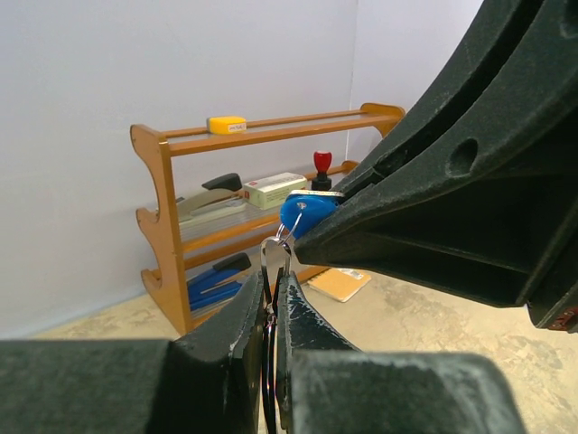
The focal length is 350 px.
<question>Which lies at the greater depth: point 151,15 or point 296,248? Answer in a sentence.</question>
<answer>It's point 151,15.</answer>
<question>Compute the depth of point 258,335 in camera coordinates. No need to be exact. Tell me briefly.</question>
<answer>Close to 9 centimeters.</answer>
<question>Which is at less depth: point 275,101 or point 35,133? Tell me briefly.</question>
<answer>point 35,133</answer>
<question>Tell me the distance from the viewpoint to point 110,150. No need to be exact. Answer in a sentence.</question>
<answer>It's roughly 56 centimeters from the lens.</answer>
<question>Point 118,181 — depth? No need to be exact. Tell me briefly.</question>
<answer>58 centimeters or so.</answer>
